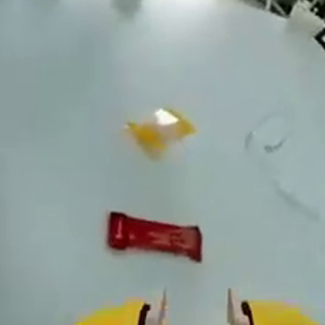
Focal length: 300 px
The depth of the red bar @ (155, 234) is 28.3cm.
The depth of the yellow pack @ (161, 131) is 34.7cm.
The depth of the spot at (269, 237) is 34.6cm.
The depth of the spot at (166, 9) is 57.5cm.
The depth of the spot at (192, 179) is 35.2cm.
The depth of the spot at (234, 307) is 10.0cm.
